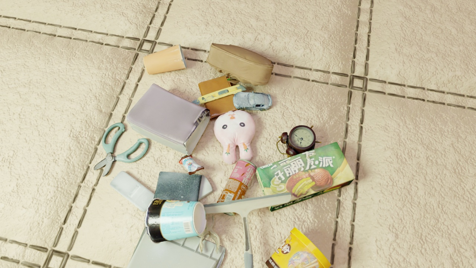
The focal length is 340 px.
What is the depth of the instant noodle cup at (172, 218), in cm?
82.9
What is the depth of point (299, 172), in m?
0.888
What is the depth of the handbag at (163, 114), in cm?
98.3
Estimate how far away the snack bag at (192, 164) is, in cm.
94.0
